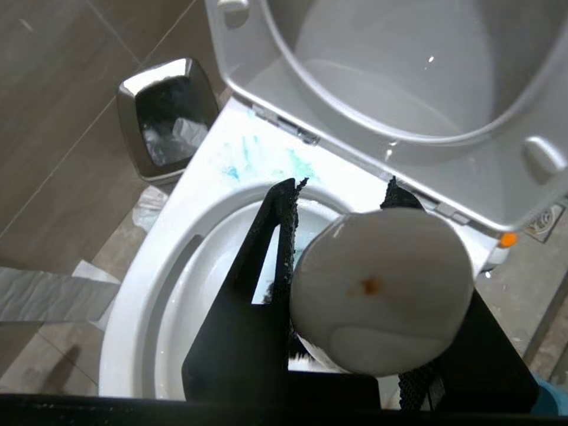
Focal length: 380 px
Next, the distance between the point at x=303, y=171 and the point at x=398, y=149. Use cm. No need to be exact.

14 centimeters

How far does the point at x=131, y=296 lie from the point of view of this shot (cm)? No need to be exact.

50 centimeters

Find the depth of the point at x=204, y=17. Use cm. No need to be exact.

82 centimeters

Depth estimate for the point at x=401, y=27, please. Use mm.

305 millimeters

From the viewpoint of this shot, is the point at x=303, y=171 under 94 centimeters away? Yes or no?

Yes

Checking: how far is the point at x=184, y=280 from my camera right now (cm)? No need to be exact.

57 centimeters

